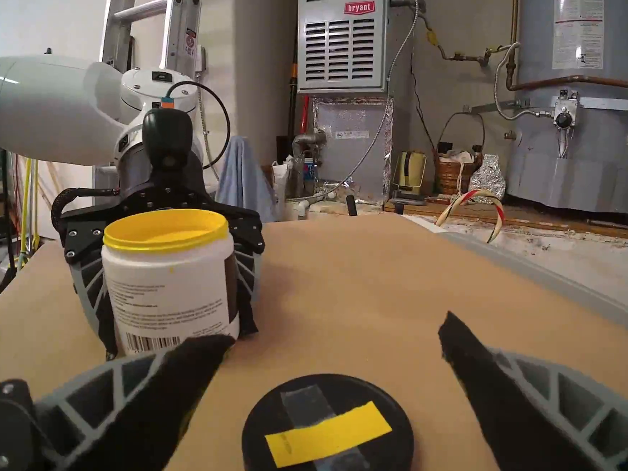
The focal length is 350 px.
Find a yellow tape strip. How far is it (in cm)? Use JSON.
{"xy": [296, 446], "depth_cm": 13.6}
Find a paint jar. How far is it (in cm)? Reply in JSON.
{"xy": [168, 259], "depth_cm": 15.8}
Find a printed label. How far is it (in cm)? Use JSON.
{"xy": [340, 133], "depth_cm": 151.6}
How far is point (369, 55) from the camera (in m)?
1.237
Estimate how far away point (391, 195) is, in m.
1.530
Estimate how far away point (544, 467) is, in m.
0.064
